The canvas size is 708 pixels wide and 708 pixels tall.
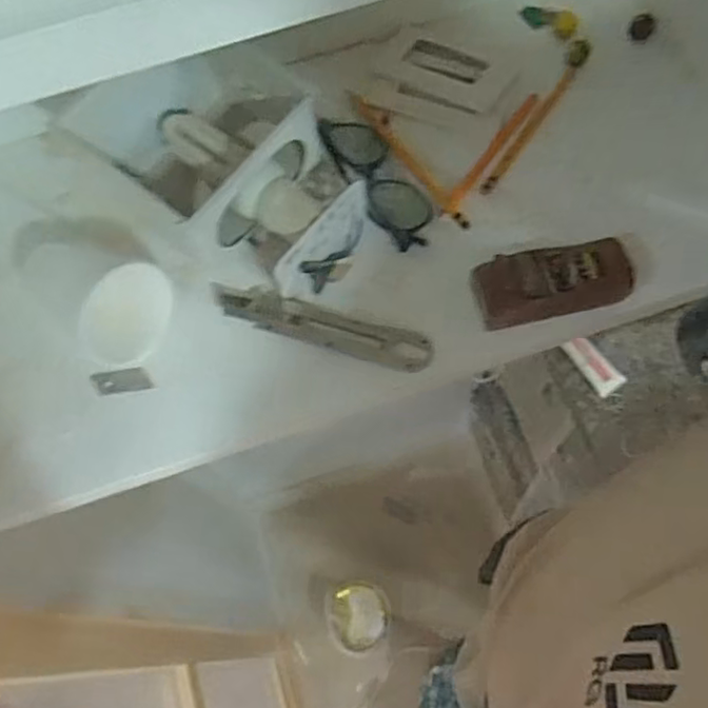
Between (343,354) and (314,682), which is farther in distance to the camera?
(314,682)

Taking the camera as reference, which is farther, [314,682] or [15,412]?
[314,682]

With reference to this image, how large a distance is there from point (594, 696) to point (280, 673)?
168.0 cm

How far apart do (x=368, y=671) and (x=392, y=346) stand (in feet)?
5.32

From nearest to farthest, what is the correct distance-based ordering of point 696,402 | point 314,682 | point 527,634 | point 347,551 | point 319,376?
point 527,634, point 319,376, point 696,402, point 314,682, point 347,551

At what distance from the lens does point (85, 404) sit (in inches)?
19.44

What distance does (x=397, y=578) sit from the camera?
78.92 inches

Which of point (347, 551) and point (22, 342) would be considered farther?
point (347, 551)

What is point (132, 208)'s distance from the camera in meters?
0.54

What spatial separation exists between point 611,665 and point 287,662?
5.549 feet

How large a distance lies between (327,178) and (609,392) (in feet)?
2.50

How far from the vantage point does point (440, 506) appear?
2.04m

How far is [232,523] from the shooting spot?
1.97m

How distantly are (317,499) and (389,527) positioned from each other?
9.10 inches

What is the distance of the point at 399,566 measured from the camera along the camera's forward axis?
6.564 feet

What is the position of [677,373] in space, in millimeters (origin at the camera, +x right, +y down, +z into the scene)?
(550, 33, 1146)

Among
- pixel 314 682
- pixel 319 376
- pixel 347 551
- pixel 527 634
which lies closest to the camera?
pixel 527 634

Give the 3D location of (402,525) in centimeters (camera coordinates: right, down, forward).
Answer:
(14.7, 51.3, 202.4)

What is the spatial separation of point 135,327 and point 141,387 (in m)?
0.05

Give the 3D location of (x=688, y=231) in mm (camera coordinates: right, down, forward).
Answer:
(254, -93, 513)

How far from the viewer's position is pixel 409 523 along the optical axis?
202.8 centimetres

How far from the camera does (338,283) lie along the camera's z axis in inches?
20.50

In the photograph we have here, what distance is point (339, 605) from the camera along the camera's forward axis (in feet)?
5.67
